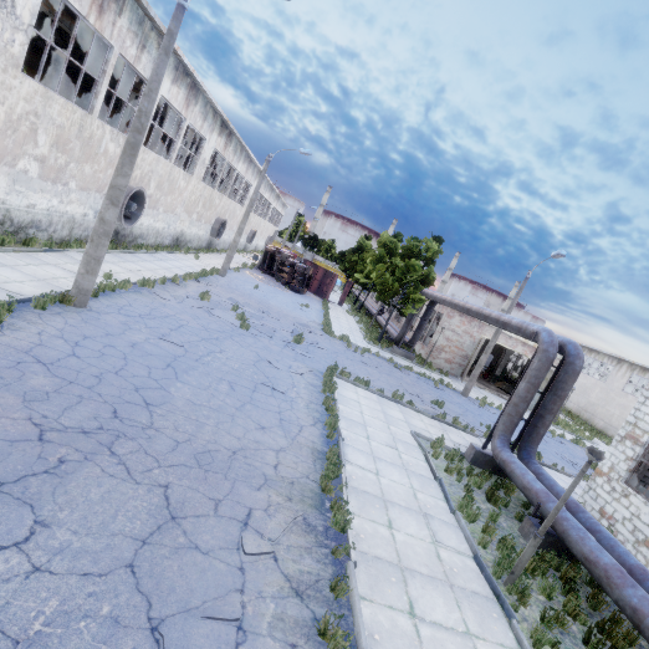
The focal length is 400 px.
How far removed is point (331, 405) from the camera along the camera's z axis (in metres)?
12.2

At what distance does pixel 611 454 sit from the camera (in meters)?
13.3

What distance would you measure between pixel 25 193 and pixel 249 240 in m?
41.5

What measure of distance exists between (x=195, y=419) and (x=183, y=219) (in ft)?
80.9

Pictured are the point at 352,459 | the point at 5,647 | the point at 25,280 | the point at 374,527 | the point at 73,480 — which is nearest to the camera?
the point at 5,647

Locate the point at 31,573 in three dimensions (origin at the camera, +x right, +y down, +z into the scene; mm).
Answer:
(-3113, 2672, 4387)

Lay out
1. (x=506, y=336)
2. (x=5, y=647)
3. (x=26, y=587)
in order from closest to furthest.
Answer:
1. (x=5, y=647)
2. (x=26, y=587)
3. (x=506, y=336)

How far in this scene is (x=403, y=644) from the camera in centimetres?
532

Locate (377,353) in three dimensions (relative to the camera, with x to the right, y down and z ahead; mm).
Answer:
(3455, 1915, 25384)

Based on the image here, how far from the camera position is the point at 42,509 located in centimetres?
520

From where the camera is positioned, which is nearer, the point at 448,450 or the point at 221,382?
the point at 221,382

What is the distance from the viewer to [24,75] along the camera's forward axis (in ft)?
42.0

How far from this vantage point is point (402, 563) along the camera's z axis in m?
6.94

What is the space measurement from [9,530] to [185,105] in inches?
937

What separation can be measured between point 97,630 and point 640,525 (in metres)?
14.3

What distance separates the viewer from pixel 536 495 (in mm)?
9985

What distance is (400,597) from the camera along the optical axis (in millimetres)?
6150

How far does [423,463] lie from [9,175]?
52.9 ft

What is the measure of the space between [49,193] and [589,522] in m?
20.7

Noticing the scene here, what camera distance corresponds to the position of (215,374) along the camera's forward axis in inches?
456

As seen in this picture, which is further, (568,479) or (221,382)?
(568,479)

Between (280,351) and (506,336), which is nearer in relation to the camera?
(280,351)

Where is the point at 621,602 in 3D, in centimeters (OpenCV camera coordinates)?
(553, 519, 690)
